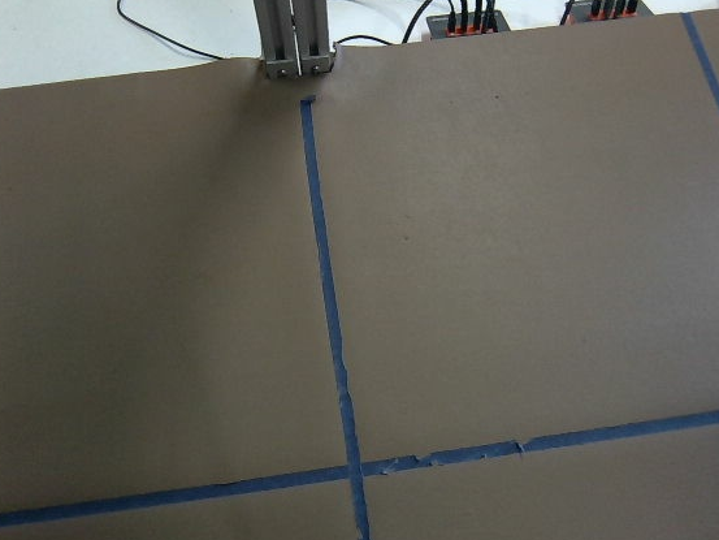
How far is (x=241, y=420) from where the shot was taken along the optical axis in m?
0.470

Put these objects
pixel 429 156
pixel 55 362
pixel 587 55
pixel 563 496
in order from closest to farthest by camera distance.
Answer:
pixel 563 496 < pixel 55 362 < pixel 429 156 < pixel 587 55

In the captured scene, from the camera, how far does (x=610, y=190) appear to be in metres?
0.546

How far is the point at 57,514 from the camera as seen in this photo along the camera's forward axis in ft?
1.458

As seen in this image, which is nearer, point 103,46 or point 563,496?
point 563,496

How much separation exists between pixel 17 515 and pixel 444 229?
1.330ft

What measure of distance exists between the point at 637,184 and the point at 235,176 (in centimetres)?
36.6

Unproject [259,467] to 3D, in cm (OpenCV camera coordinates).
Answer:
(-7.6, 15.1, 45.7)

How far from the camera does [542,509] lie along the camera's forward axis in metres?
0.445

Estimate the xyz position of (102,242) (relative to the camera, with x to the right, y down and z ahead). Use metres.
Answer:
(-0.226, -0.024, 0.527)

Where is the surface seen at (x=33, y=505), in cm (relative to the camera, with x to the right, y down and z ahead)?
(-24.5, 17.6, 44.7)

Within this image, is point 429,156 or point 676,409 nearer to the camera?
point 676,409

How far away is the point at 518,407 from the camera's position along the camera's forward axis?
0.473 m

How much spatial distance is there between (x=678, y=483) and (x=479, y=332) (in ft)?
0.604

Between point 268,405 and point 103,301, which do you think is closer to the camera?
point 268,405

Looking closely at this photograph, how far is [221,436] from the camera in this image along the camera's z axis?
1.528 ft

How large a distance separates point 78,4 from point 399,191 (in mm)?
524

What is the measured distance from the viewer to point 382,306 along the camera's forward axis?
19.88 inches

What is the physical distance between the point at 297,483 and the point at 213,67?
1.318 ft

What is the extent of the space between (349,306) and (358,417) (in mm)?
92

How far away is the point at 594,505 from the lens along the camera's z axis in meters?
0.446

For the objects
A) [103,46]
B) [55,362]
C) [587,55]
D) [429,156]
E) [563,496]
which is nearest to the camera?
[563,496]

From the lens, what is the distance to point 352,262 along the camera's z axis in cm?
52.0
